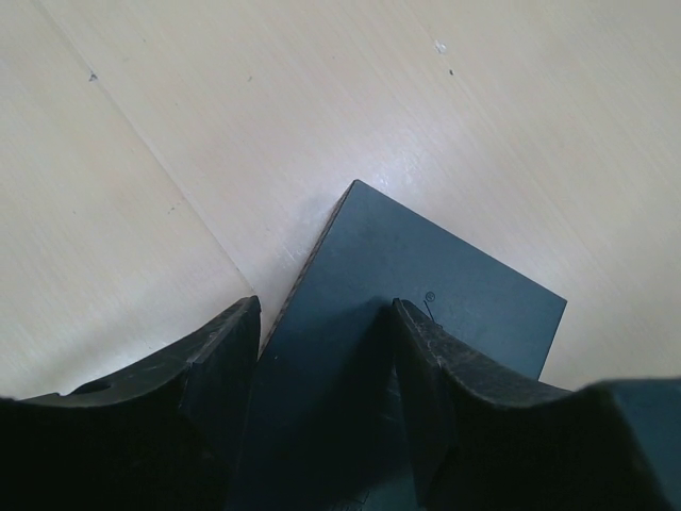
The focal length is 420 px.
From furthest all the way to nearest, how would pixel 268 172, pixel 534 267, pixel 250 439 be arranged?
pixel 534 267
pixel 268 172
pixel 250 439

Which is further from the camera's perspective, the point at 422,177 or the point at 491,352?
the point at 422,177

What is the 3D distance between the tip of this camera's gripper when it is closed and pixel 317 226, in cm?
3.9

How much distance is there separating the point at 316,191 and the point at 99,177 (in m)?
0.08

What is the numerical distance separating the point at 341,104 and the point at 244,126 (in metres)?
0.04

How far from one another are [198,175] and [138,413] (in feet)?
0.39

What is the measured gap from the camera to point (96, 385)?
0.247 feet

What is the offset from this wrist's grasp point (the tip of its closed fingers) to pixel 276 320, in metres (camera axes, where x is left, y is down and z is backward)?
(0.019, 0.006, -0.007)

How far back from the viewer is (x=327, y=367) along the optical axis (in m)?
0.14

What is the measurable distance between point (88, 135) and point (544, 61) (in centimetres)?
21.2

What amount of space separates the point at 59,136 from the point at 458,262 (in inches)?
6.14

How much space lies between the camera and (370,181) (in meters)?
0.18

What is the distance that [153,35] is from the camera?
0.550 feet

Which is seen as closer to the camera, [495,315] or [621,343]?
[495,315]

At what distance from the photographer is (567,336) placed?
19.2 cm

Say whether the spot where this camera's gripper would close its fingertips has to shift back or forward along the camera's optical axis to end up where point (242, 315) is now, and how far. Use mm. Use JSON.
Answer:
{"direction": "back", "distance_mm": 23}

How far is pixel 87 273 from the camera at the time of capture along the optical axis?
15.2cm

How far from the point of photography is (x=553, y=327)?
0.15m

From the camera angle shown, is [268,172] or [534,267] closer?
[268,172]

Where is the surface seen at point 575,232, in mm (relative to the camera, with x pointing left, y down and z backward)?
(-112, -14, -199)

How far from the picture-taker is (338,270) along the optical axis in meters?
0.14

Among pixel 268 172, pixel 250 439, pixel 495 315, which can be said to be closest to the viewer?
pixel 250 439

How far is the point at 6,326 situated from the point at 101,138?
0.248 ft

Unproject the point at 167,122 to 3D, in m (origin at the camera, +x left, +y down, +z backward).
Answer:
(0.070, -0.055, -0.165)

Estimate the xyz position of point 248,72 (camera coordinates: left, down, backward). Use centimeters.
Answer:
(4.0, -7.9, -17.4)

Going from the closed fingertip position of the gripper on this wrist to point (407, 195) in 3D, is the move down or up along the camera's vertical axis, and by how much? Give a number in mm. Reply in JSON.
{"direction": "up", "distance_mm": 45}

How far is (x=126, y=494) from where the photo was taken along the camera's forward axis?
6.4cm
